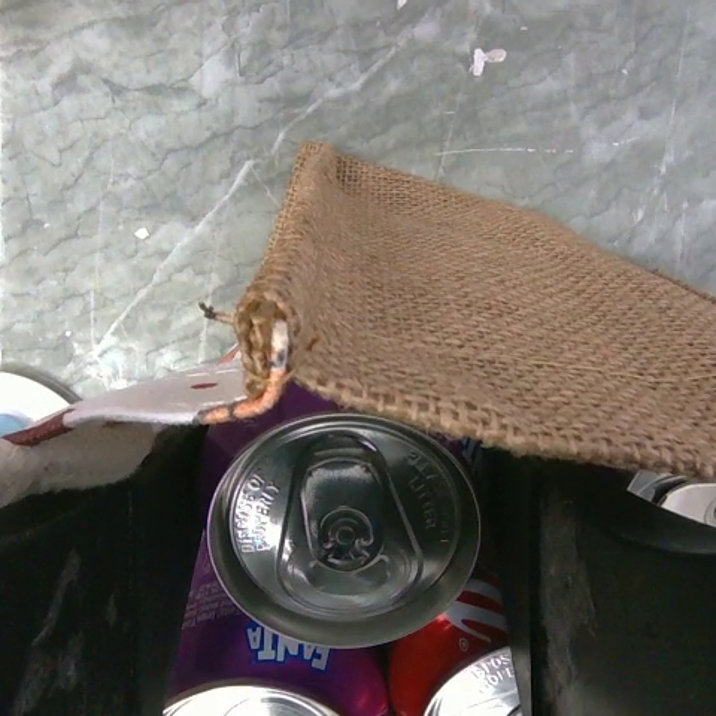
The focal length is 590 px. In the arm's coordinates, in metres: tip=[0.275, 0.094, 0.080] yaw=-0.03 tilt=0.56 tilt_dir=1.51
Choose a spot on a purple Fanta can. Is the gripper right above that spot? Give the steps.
Purple Fanta can: pixel (343, 525)
Spot straight below the gripper: (358, 420)
Gap right in the picture ~ -0.003 m
Gap up in the picture ~ -0.004 m
Picture right, in the arm's axes = (cos(yaw), sin(yaw)) = (cos(-0.03), sin(-0.03)) = (1.000, -0.030)
Picture up, in the arm's axes = (-sin(yaw), cos(yaw)) = (0.030, 1.000)
Move = gap right * picture right + gap up * picture up = -0.003 * (1.000, -0.030) + (-0.004) * (0.030, 1.000) = (-0.003, -0.004) m
Goal = tip + move = (0.275, 0.094) + (-0.003, -0.004) = (0.272, 0.090) m
Length of the move = sqrt((-0.003)**2 + (-0.004)**2) = 0.005 m
Lined up (within 0.02 m)? 0.005 < 0.02, so yes
